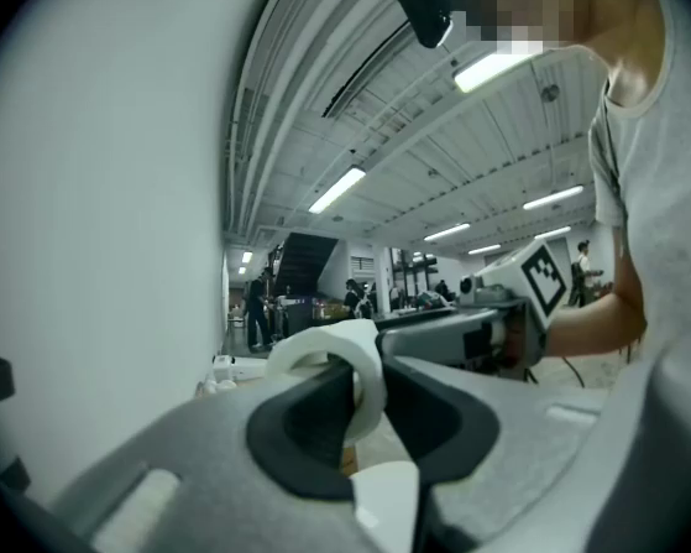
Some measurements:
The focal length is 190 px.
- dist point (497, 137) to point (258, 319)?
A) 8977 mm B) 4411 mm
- B
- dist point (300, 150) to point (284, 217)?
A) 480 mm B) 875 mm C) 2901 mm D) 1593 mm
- D
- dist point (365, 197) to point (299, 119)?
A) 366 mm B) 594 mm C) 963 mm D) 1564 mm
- D
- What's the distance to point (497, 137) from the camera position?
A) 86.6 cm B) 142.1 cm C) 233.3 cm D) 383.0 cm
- B
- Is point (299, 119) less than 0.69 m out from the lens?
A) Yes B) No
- B
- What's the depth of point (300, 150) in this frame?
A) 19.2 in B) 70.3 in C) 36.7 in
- B
